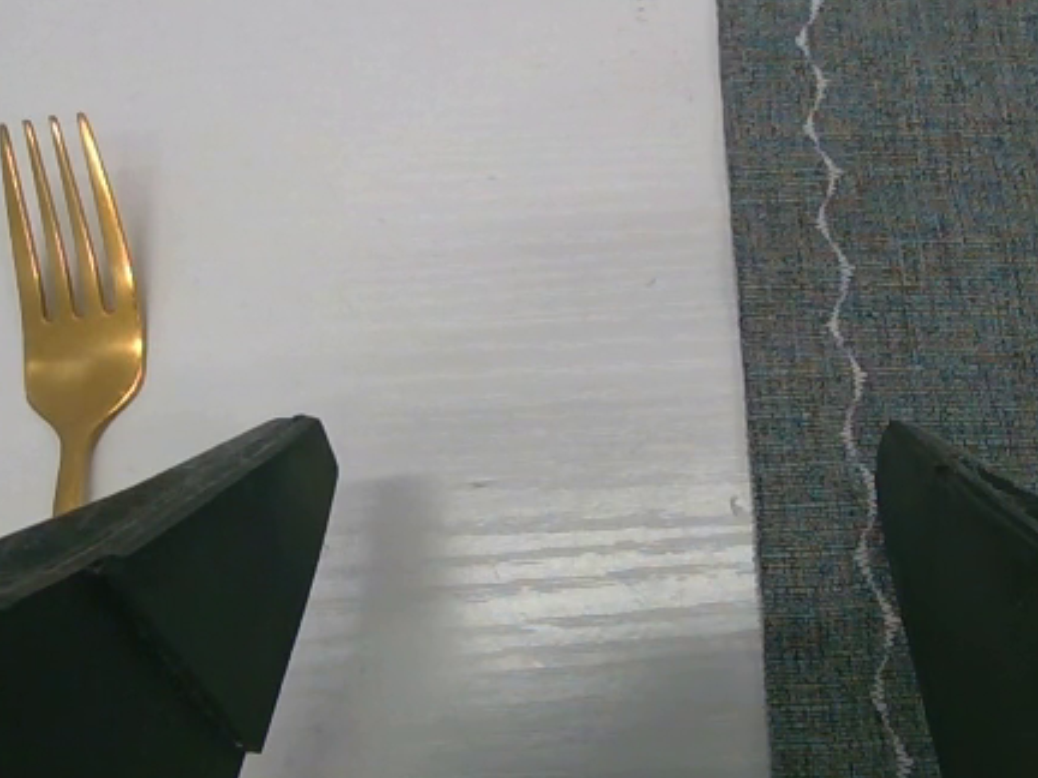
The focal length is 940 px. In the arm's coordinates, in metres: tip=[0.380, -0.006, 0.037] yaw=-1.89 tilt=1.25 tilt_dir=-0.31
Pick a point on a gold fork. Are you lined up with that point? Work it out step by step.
Gold fork: pixel (80, 322)
Spot straight below the gripper: (612, 485)
Error right in the image ≈ -0.112 m
Error up in the image ≈ 0.033 m
Image right, in the arm's axes = (cos(yaw), sin(yaw)) = (cos(-1.89), sin(-1.89)) = (-0.314, -0.949)
Image up, in the arm's axes = (-sin(yaw), cos(yaw)) = (0.949, -0.314)
Move = error right × image right + error up × image up = -0.112 × (-0.314, -0.949) + 0.033 × (0.949, -0.314) = (0.066, 0.096) m
Goal = tip + move = (0.380, -0.006) + (0.066, 0.096) = (0.446, 0.090) m
Distance to move = √(0.066² + 0.096²) = 0.116 m
Lined up (within 0.02 m)? 0.116 ≥ 0.02, so no
